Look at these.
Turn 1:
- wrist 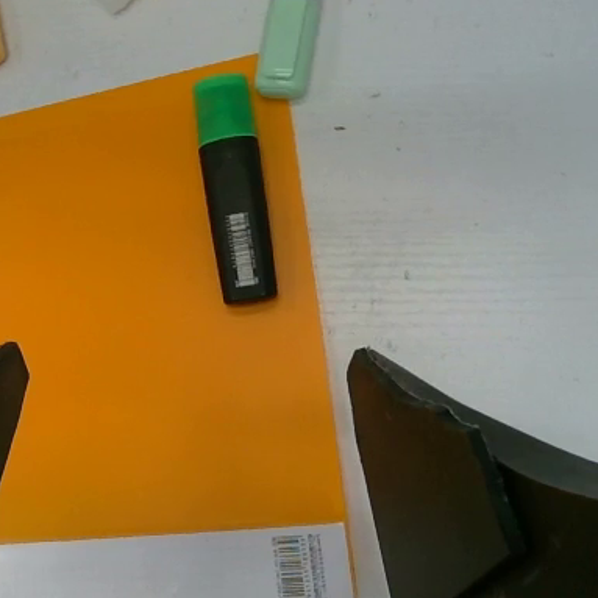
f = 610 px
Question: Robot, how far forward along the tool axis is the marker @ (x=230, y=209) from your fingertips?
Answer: 11.6 cm

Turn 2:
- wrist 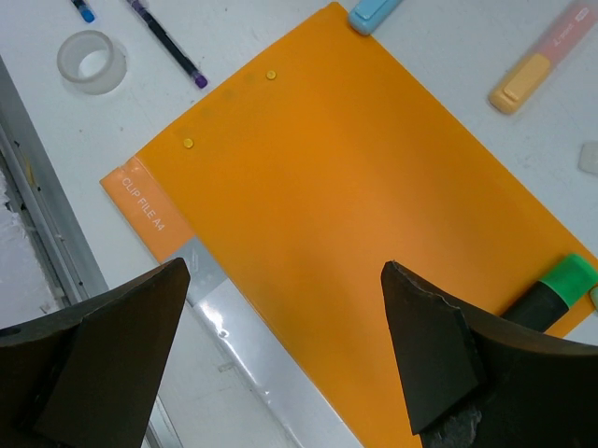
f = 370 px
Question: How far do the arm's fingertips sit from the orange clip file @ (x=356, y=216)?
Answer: 14.0 cm

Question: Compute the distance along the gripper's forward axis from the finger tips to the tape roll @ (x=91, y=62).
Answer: 23.9 cm

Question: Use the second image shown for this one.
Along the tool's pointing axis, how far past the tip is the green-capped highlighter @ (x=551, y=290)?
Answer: 4.4 cm

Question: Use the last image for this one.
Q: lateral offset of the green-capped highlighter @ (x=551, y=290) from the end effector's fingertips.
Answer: 17.9 cm to the right

